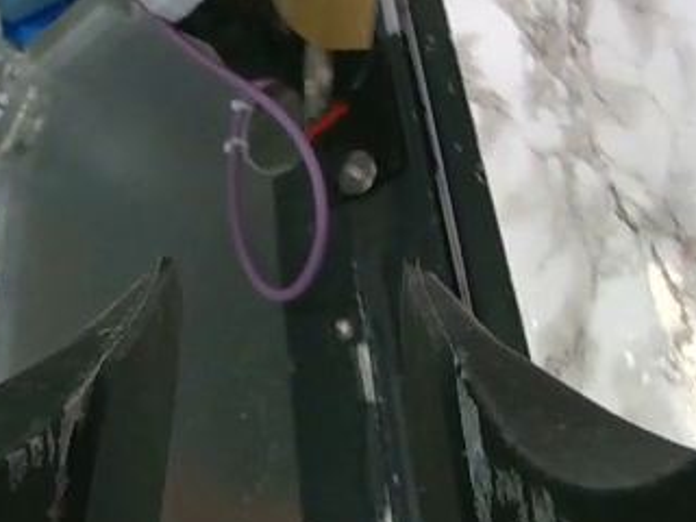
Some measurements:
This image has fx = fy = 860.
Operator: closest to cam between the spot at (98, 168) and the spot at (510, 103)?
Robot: the spot at (510, 103)
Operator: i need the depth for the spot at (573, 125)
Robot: 0.463 m
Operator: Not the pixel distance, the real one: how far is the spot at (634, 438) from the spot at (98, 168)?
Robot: 0.762 m
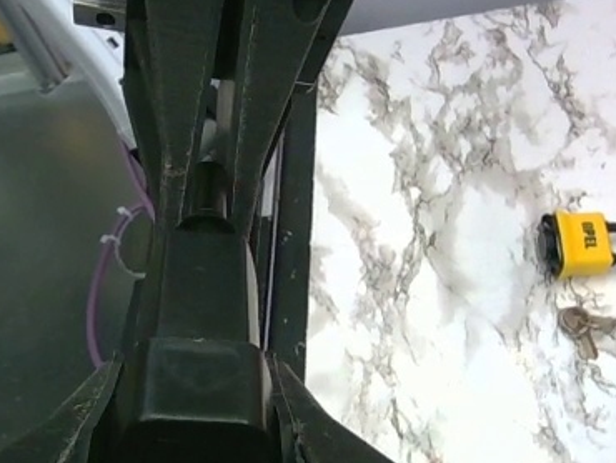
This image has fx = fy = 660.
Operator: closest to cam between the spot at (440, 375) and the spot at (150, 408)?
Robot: the spot at (150, 408)
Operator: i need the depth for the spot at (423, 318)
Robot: 0.515 m
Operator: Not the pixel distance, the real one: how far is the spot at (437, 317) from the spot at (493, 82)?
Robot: 0.257 m
